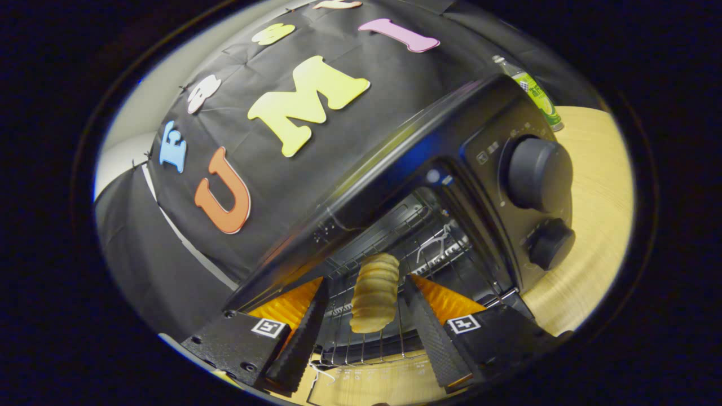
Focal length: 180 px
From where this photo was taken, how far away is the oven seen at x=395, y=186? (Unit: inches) ~2.3 inches
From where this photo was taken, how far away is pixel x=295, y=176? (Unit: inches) ~19.5 inches
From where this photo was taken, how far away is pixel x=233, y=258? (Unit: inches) ~23.7 inches
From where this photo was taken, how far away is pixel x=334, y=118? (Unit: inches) ~17.4 inches
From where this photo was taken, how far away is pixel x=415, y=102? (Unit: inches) ~15.6 inches
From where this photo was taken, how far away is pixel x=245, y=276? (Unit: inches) ~24.7 inches
